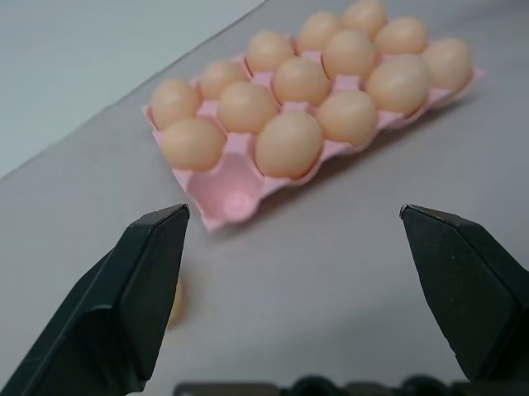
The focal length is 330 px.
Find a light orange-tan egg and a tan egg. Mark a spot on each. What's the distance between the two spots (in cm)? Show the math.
Light orange-tan egg: at (175, 102), depth ~ 24.0 cm
Tan egg: at (289, 142), depth ~ 19.5 cm
Offset across the image ~ 8.9 cm
Depth offset = 24.0 - 19.5 = 4.5 cm
Distance = sqrt(offset across the image**2 + depth offset**2) = sqrt(8.9**2 + 4.5**2) = 10.0 cm
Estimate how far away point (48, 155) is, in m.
0.28
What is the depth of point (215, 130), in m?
0.22
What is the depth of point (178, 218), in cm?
9.1
